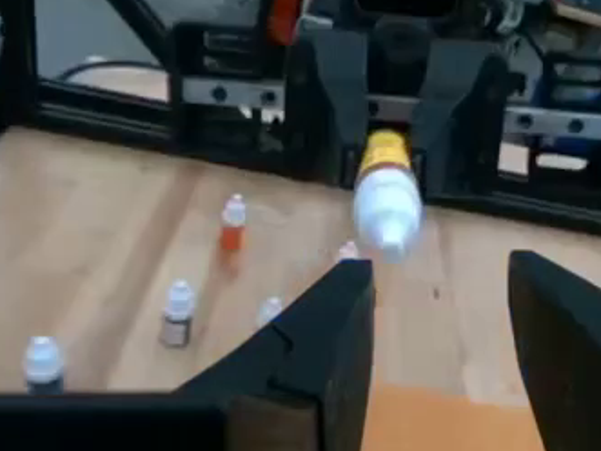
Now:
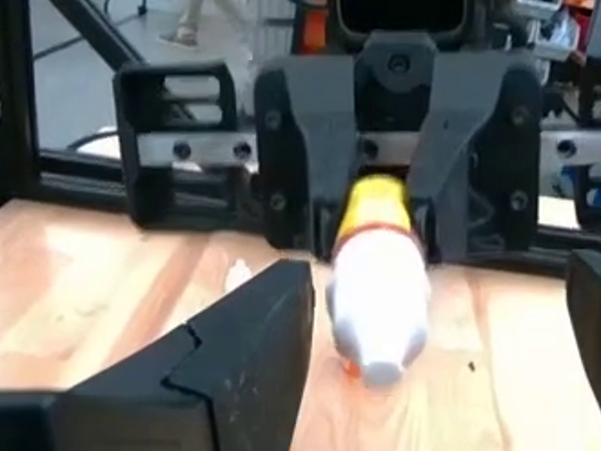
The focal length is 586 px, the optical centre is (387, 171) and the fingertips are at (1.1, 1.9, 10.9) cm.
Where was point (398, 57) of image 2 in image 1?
[403, 37]
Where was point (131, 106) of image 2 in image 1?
[179, 54]
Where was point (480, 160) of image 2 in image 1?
[458, 124]
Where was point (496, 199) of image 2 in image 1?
[468, 154]
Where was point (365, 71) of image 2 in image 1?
[377, 47]
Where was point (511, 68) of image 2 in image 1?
[489, 56]
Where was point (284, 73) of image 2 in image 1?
[312, 44]
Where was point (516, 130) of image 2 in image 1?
[488, 104]
